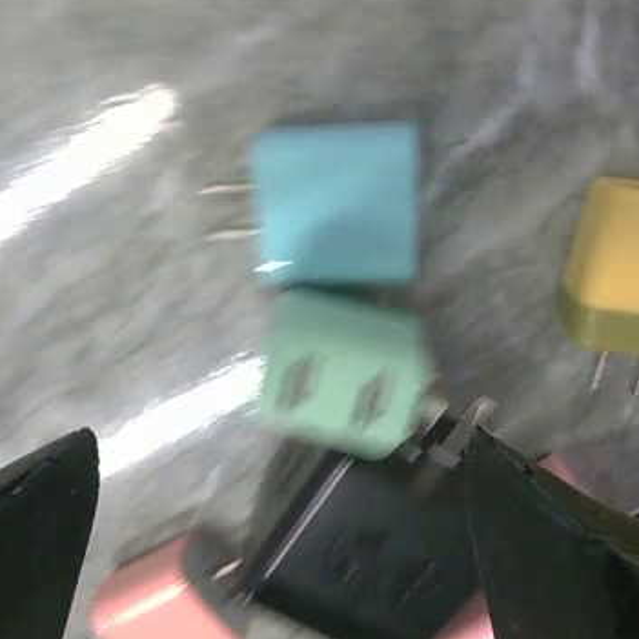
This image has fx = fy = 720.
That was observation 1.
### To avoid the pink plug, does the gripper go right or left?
Right

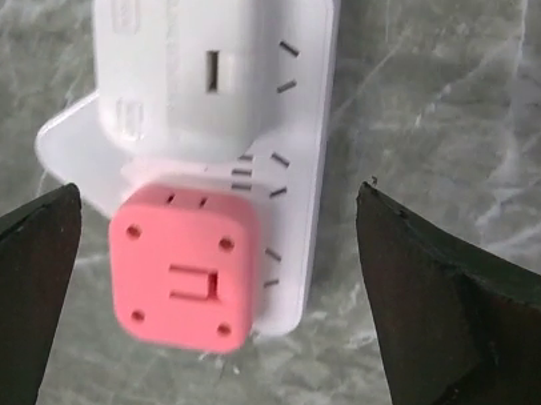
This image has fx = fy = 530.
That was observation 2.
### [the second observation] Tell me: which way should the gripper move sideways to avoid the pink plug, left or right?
Right

